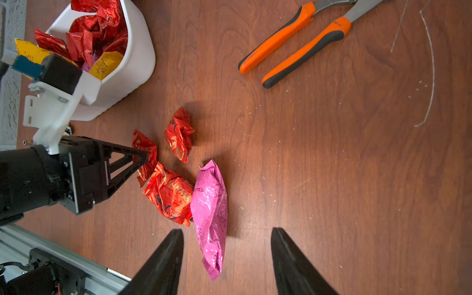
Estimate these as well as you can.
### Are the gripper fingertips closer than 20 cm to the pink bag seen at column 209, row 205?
Yep.

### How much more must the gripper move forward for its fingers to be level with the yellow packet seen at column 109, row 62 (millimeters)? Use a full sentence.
The approach depth from the fingertips to the yellow packet seen at column 109, row 62 is about 212 mm.

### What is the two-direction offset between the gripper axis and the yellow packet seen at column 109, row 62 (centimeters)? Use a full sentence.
In the gripper's frame, pointing the fingers straight at the yellow packet seen at column 109, row 62 calls for a shift of 18.3 cm to the left and 8.1 cm up.

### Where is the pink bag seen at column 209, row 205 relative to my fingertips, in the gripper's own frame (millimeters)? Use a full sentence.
Measured from the fingertips in the gripper's own frame, the pink bag seen at column 209, row 205 lies 26 mm to the left, 65 mm down and 90 mm forward.

